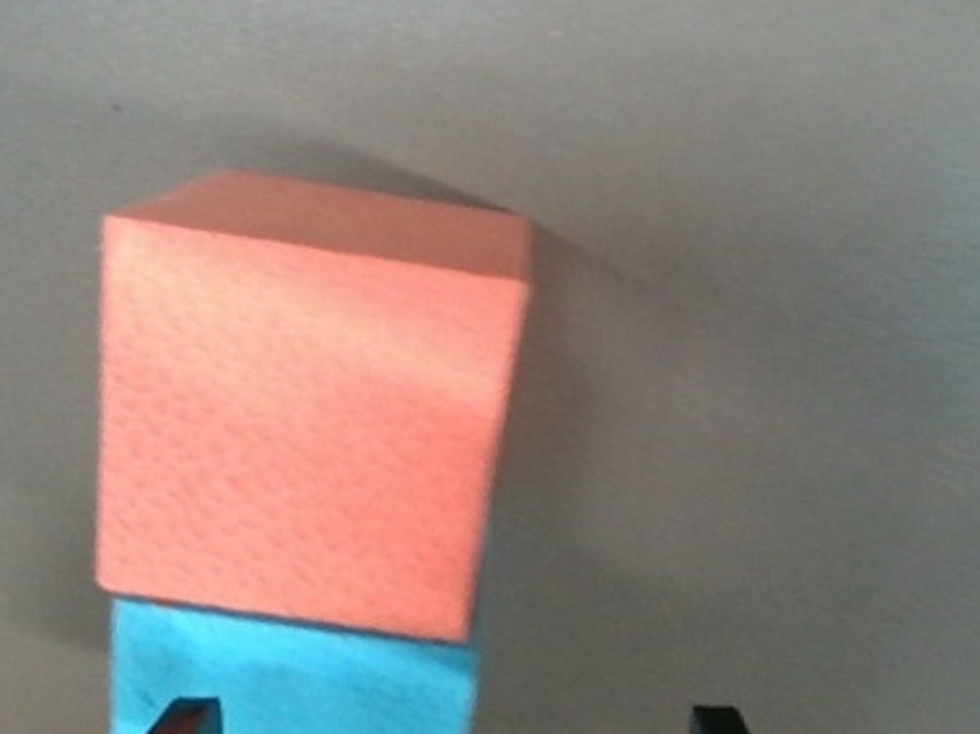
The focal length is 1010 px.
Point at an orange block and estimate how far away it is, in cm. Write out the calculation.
Location: (312, 338)
Edge pixels: (102, 372), (500, 428)
Size in the image = √((500 - 102)² + (428 - 372)²) = 402 px
True size ≈ 5.9 cm
Depth = focal length × true size / size in the image = 1010 × 5.9 / 402 = 14.8 cm
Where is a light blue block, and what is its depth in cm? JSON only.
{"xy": [346, 727], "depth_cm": 16.6}
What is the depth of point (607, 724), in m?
0.238
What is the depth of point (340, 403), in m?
0.147
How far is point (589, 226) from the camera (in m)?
0.199
